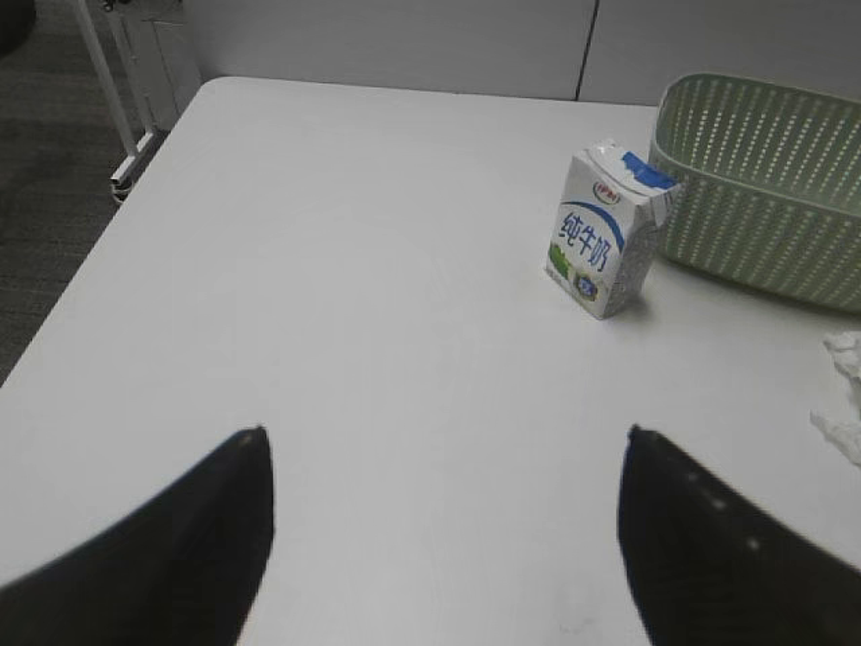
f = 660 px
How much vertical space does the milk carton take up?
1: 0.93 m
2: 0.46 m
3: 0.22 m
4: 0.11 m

4

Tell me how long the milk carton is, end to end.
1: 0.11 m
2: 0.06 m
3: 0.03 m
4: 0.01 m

1

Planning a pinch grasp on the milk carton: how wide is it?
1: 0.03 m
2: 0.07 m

2

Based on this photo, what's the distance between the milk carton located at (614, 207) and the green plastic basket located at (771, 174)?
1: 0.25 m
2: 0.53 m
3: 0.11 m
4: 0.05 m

1

